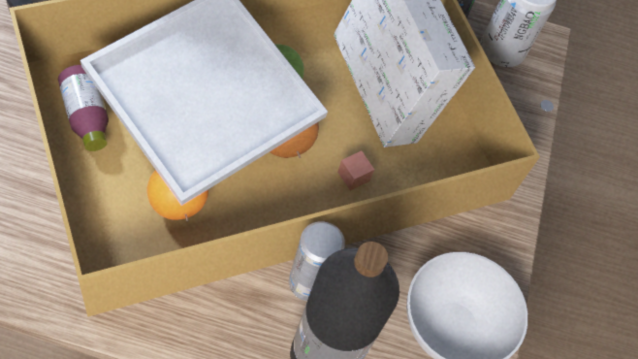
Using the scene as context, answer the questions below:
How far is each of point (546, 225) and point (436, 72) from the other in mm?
1008

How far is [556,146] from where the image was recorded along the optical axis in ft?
7.024

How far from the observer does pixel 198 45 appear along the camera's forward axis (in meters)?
1.189

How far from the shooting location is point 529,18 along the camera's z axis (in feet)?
4.165

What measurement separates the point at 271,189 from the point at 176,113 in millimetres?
170

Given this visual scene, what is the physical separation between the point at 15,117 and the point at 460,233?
63.3 cm

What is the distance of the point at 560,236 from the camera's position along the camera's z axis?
2023 millimetres

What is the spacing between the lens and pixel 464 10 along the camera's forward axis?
4.515 ft

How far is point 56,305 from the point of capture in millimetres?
1097

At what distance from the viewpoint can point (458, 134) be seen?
130.1 cm

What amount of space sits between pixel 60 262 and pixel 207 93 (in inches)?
11.35

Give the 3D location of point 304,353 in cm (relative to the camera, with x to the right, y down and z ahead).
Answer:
(-1.6, 20.1, 102.6)

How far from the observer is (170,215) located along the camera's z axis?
1.131 m

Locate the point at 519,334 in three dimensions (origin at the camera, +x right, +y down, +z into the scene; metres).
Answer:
(0.249, 0.192, 1.110)

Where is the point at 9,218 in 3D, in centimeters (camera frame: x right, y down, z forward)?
(-40.2, 5.1, 114.2)

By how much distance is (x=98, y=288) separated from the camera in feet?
3.381
